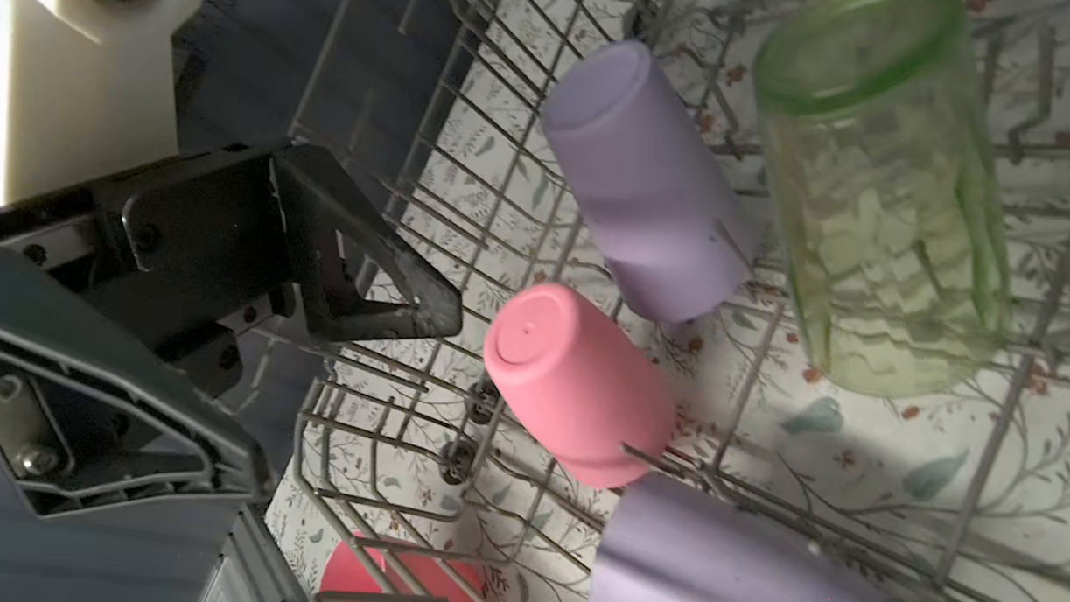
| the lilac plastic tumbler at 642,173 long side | 14 centimeters. |
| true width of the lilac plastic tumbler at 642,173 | 7 centimeters. |
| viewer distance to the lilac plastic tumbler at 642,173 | 28 centimeters. |
